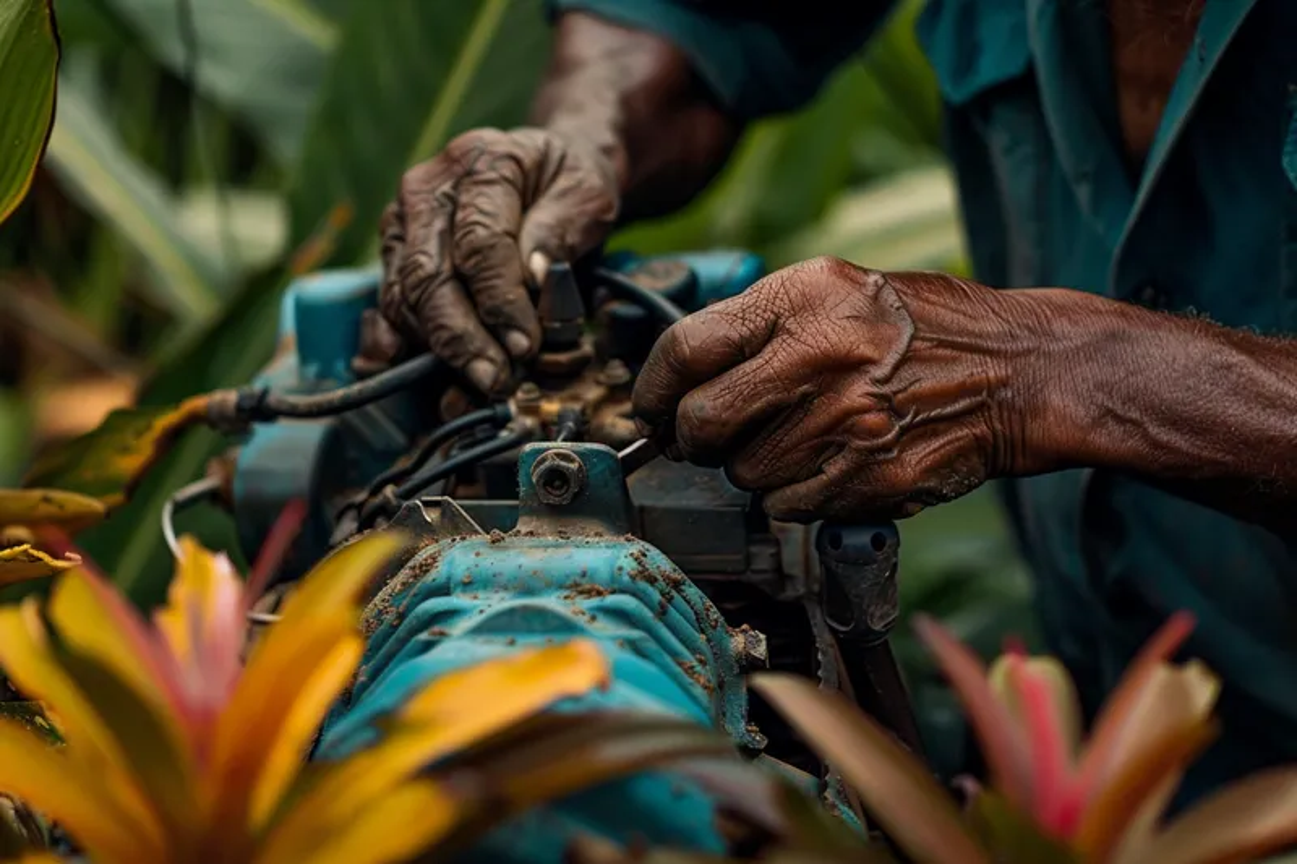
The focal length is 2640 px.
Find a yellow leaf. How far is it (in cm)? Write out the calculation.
Location: (458, 722)
Edges: (289, 819), (594, 644)
Size in the image = √((594 - 289)² + (819 - 644)²) = 352 px
True size ≈ 8.1 cm
Depth = focal length · true size / size in the image = 2640 · 8.1 / 352 = 60.8 cm
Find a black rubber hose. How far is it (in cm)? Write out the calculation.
Location: (338, 396)
Edges: (239, 414), (441, 367)
Size in the image = √((441 - 239)² + (414 - 367)²) = 207 px
True size ≈ 7.2 cm
Depth = focal length · true size / size in the image = 2640 · 7.2 / 207 = 91.8 cm
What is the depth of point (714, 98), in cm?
120.4
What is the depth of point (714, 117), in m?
1.207
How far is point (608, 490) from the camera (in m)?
0.794
